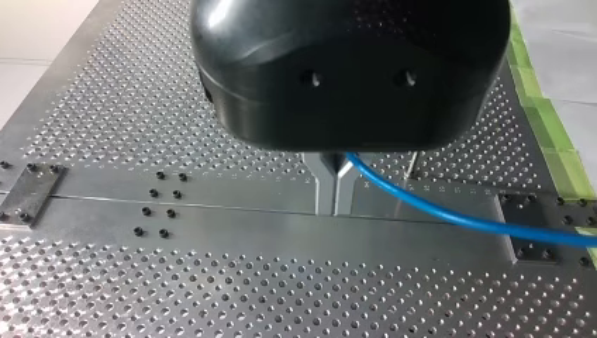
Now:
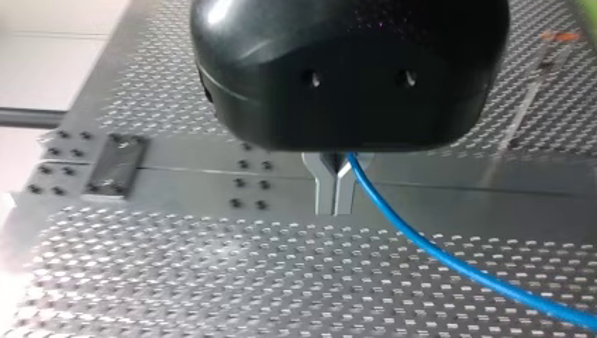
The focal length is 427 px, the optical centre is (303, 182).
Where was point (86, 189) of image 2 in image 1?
out of view
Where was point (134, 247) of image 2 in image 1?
[33, 274]
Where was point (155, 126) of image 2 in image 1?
[75, 155]
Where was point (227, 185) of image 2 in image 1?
[134, 214]
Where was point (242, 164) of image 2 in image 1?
[152, 193]
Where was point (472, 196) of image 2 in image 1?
[370, 227]
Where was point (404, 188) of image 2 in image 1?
[307, 218]
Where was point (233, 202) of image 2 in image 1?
[135, 231]
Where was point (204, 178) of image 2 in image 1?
[114, 207]
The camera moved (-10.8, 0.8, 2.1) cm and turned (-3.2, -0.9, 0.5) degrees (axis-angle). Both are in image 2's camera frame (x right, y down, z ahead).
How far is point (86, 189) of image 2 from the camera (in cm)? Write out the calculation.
Match in image 1: out of view, so can't triangulate
Depth ≈ 50.5 cm
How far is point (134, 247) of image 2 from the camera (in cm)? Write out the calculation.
Match in image 1: (33, 274)
Lens distortion: small
Without the rotation = (33, 274) rotated by (3.2, 0.9, -0.5) degrees = (46, 251)
Shift in x = 46 − 134 = -88 px
Pixels from centre = 46 − 303 = -257 px
Depth = (focal length × move right − pixels from centre × move ahead) / shift = (427 × (-10.8) − (-257) × 2.1) / (-88) = (-4611.6 − (-539.7)) / (-88) = -4071.9 / (-88) = 46.3 cm
